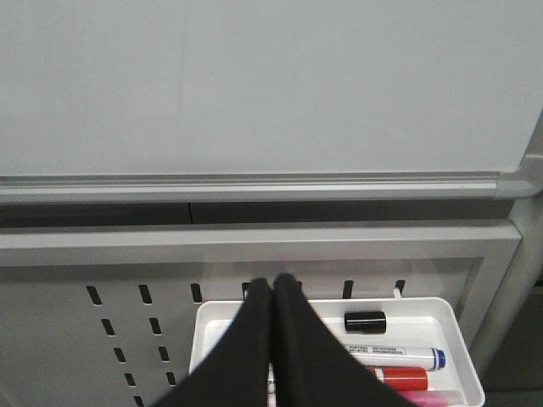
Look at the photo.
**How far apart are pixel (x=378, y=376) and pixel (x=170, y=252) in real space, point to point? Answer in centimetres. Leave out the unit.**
17.1

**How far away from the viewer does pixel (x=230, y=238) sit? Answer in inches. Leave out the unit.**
11.4

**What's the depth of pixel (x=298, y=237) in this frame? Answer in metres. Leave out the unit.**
0.291

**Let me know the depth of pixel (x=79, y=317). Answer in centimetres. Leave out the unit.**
34.9

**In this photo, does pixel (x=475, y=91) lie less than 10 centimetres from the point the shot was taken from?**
no

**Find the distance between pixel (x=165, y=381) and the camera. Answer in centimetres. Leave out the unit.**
41.1

